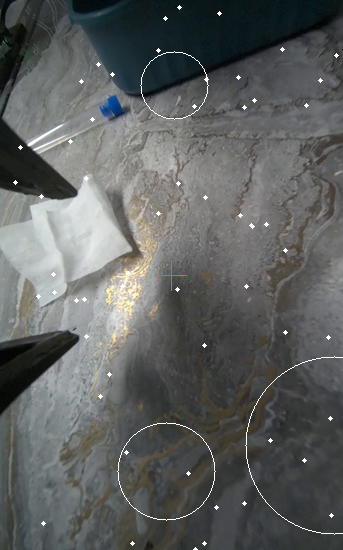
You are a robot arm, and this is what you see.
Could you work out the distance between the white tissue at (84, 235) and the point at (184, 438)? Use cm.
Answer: 14.5 centimetres
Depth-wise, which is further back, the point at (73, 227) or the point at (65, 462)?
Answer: the point at (73, 227)
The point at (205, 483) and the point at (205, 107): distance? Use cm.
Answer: 26.9 centimetres
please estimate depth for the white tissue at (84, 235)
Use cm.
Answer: 15.3 centimetres
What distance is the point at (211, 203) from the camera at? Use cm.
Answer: 14.3 centimetres
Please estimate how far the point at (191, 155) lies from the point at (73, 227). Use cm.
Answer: 11.1 centimetres
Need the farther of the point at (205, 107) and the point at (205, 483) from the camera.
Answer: the point at (205, 107)
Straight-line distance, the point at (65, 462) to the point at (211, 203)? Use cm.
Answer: 18.3 centimetres
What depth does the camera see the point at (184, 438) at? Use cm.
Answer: 9.9 centimetres
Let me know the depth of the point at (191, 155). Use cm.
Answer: 16.4 centimetres
